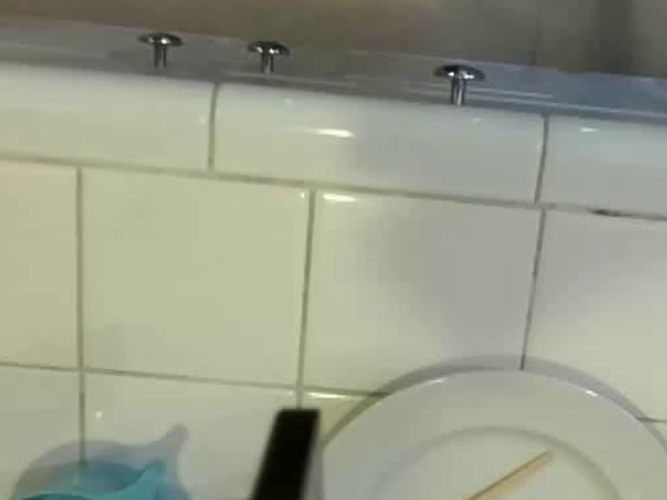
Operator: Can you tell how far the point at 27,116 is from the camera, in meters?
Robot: Relative to the camera, the point at 27,116 sits at a depth of 0.475 m.
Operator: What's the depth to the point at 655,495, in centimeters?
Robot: The point at 655,495 has a depth from the camera of 47.4 cm.
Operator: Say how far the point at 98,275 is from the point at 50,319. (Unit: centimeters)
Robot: distance from the point at 98,275 to the point at 50,319 is roughly 3.6 cm
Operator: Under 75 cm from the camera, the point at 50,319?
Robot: yep
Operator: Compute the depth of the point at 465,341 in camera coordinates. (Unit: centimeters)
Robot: Along the camera's viewing axis, the point at 465,341 is 48.1 cm out.
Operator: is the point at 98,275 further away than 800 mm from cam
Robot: nope
